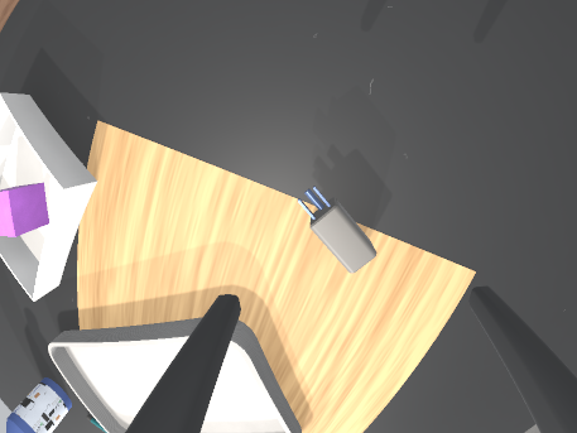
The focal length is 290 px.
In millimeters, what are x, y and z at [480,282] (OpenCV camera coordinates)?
(165, 58, 210)

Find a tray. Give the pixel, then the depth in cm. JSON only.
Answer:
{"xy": [140, 367], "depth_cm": 26.7}

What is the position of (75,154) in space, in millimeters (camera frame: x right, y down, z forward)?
(-203, -57, 221)

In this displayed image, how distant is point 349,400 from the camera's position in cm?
25.2

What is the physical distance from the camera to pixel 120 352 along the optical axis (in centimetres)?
26.6

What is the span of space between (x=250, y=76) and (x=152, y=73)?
0.084m

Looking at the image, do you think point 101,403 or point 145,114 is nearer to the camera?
point 145,114

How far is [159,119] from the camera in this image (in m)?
0.206

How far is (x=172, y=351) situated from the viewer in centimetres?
25.4

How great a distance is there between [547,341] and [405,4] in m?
0.378

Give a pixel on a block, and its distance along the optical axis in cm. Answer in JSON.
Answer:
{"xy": [17, 210], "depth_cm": 19.3}

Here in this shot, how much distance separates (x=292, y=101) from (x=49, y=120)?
24.8 centimetres

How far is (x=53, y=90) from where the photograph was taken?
20.9 cm

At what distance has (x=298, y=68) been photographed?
0.188 meters

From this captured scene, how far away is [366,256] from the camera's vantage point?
180 mm

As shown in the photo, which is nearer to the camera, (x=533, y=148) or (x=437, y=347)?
(x=533, y=148)

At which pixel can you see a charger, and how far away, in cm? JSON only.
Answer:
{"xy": [339, 232], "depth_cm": 17.8}

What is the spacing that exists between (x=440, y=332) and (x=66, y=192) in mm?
341

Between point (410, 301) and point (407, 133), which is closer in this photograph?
point (407, 133)

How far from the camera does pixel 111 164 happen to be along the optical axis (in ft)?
0.718
